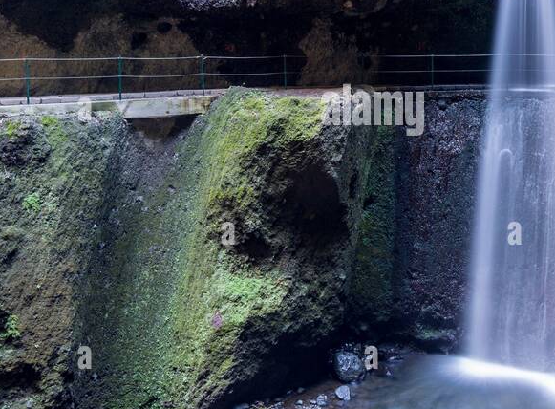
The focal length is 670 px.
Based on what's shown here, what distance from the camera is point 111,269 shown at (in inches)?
421

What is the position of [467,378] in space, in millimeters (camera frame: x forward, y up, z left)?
(10766, -2830, -3119)

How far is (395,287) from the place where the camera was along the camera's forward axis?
12083 mm

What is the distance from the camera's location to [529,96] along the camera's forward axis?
11006mm

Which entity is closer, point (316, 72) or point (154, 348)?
point (154, 348)

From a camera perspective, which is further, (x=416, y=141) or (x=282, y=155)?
(x=416, y=141)

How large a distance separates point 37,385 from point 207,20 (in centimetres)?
712

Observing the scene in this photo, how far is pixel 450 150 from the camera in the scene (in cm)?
1179

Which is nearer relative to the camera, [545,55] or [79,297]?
[79,297]

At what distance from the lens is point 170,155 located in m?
11.3

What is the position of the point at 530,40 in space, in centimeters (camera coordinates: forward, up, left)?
(1198, 312, -482)

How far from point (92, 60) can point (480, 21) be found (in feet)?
24.1

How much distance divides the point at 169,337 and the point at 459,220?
527 centimetres

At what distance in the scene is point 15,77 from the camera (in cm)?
1259

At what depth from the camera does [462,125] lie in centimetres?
1169

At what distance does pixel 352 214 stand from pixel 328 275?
109 centimetres

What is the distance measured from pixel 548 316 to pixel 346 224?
368 cm

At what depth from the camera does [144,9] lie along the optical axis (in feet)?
42.4

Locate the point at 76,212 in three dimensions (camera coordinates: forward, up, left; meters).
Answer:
(10.19, -0.09, 2.83)

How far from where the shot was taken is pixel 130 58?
12.1 metres

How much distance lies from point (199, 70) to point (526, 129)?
640 cm
